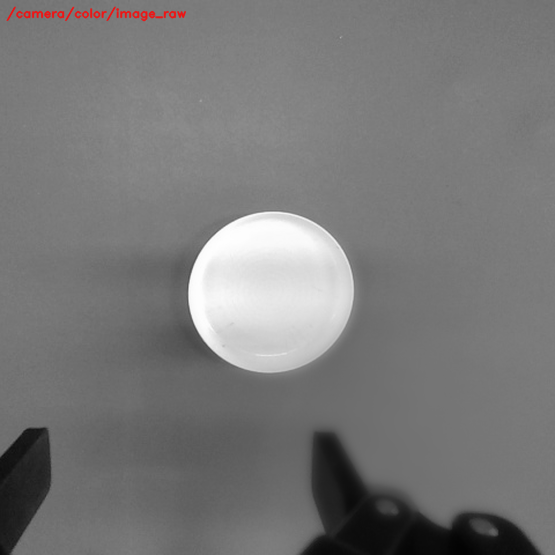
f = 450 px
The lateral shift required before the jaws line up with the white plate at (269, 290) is 0.078 meters to the right.
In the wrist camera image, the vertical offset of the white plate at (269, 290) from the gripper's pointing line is 0.005 meters up.
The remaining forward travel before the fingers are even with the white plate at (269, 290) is 0.356 meters.
